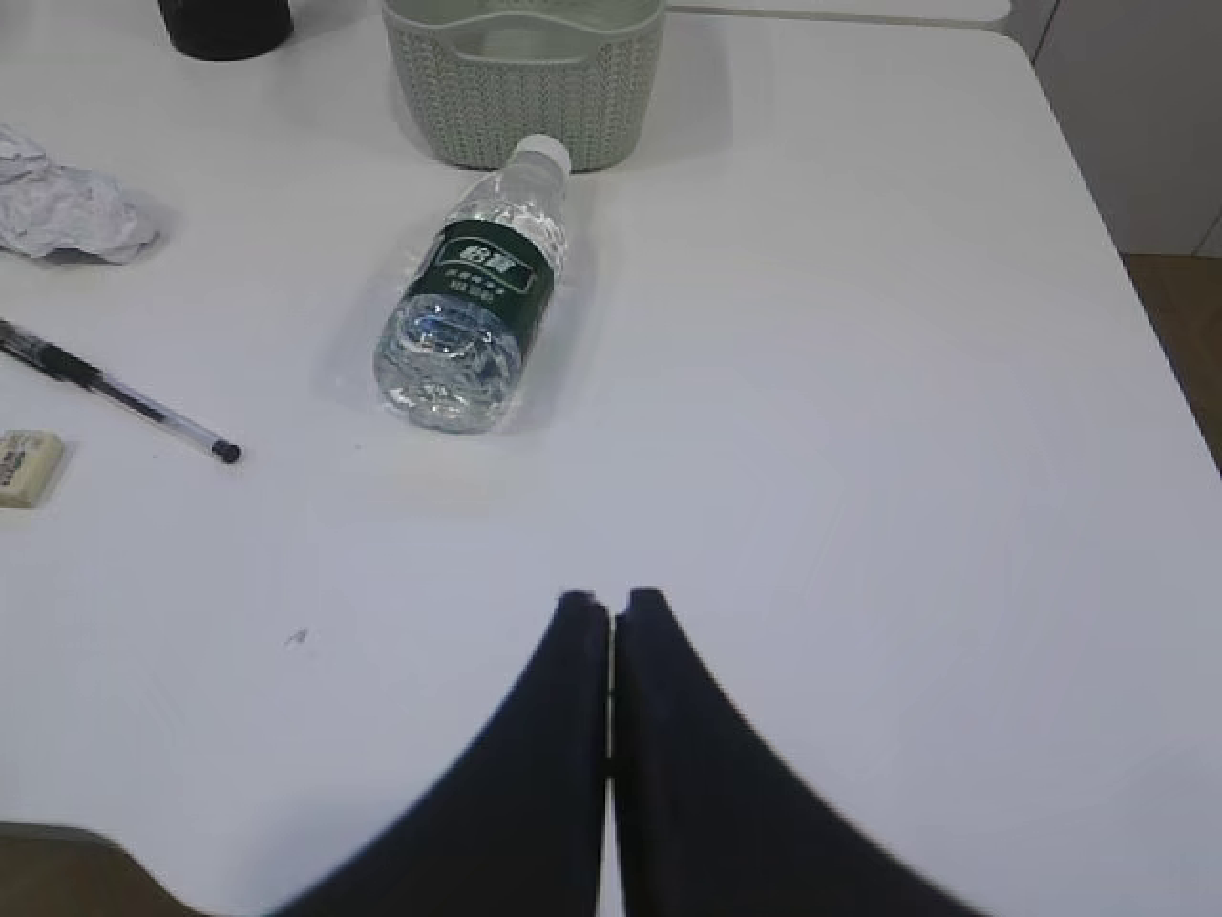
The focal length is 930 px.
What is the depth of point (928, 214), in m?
0.536
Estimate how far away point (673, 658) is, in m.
0.097
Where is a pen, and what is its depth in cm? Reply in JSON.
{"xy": [117, 396], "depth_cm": 42.5}
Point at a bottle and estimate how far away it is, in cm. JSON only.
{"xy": [476, 304], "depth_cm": 39.9}
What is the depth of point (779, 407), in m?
0.441
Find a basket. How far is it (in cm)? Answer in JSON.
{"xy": [527, 77], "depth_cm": 49.1}
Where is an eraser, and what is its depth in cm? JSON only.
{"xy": [25, 469], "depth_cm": 38.8}
